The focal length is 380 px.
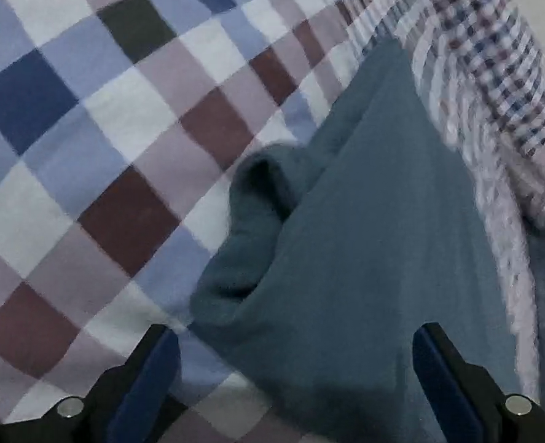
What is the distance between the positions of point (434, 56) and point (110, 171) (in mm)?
626

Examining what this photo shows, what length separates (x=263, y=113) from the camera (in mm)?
158

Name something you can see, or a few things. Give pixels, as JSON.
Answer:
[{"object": "teal-blue garment", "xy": [379, 246]}]

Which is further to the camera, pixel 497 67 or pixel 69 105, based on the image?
pixel 497 67

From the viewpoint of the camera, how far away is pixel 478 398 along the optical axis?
7.0cm

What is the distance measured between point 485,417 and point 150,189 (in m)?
0.113

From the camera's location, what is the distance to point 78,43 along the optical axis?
104mm

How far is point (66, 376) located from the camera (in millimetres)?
96

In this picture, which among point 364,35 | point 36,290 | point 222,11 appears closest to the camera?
point 36,290

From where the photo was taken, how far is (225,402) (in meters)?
0.126

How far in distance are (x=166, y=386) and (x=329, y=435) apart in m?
0.089

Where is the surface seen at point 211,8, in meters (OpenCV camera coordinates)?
(-0.028, -0.094, 0.146)

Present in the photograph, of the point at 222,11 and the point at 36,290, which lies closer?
the point at 36,290

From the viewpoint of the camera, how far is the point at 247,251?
0.438 ft

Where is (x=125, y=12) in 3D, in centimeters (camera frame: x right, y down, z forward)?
(-5.5, -7.7, 11.6)

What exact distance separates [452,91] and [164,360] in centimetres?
66.0

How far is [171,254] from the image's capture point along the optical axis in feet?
0.393

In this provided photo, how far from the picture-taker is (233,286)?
12.8cm
